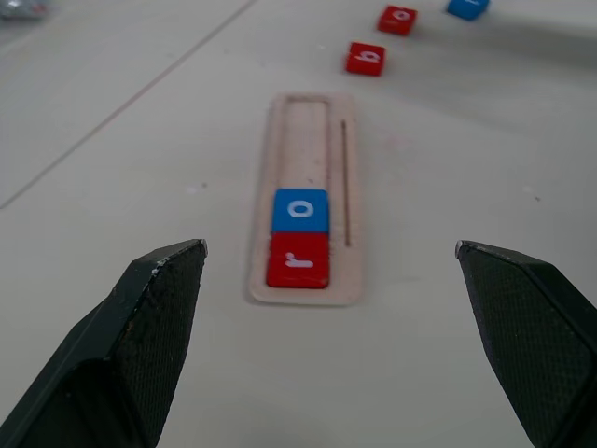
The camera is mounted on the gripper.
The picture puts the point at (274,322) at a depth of one hundred sixty-eight millimetres.
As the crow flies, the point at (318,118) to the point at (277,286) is one hundred twenty-nine millimetres.
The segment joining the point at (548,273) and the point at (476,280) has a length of twenty-one millimetres.
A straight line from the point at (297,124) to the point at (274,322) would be one hundred thirty-eight millimetres long.
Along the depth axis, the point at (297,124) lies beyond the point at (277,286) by sixty-eight millimetres.
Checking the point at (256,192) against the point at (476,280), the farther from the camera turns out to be the point at (256,192).
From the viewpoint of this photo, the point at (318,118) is two hundred fifty-two millimetres away.
